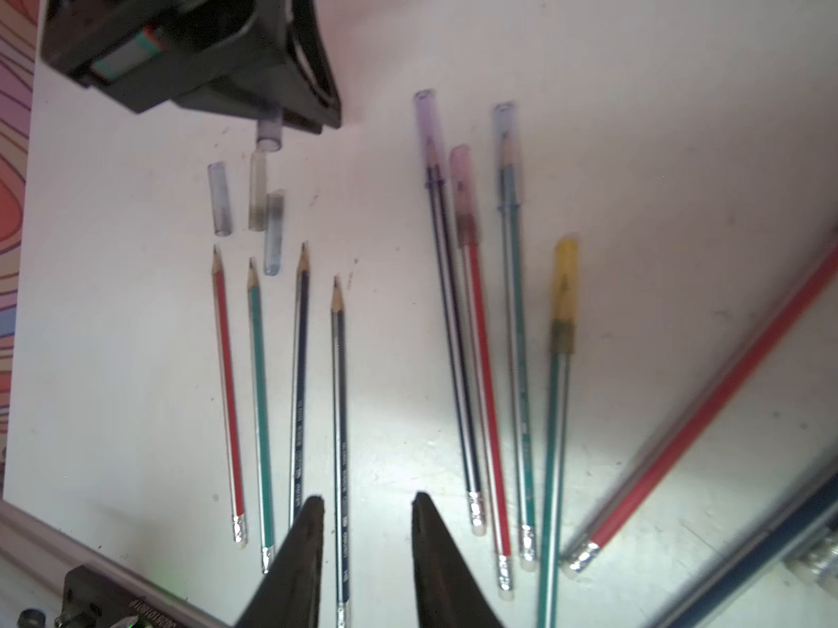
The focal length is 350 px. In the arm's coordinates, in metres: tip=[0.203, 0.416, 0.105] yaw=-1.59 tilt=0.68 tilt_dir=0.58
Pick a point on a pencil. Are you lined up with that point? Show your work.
Pencil: pixel (217, 260)
Going straight down, the gripper lands at: (447, 435)
Offset right in the picture: about -0.158 m
Offset up in the picture: about 0.097 m
Picture right, in the arm's axes = (cos(yaw), sin(yaw)) = (cos(-1.59), sin(-1.59)) = (-0.019, -1.000)
Picture up, in the arm's axes = (-sin(yaw), cos(yaw)) = (1.000, -0.019)
Move = offset right * picture right + offset up * picture up = -0.158 * (-0.019, -1.000) + 0.097 * (1.000, -0.019) = (0.100, 0.156) m
Target = tip + move = (0.203, 0.416) + (0.100, 0.156) = (0.303, 0.572) m
Length of the move = sqrt(0.100^2 + 0.156^2) = 0.185 m
Lined up (within 0.02 m)? 0.185 >= 0.02, so no
